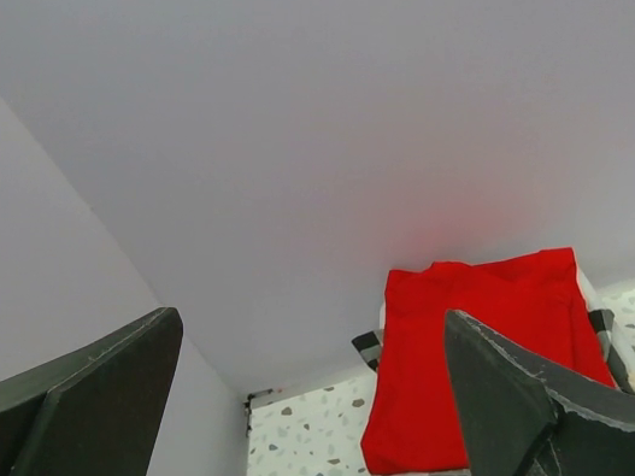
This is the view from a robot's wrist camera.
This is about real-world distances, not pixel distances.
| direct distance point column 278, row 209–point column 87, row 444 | 51.7 cm |
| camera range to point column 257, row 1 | 47.1 cm |
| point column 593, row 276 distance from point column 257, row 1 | 58.8 cm |
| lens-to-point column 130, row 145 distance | 55.1 cm |
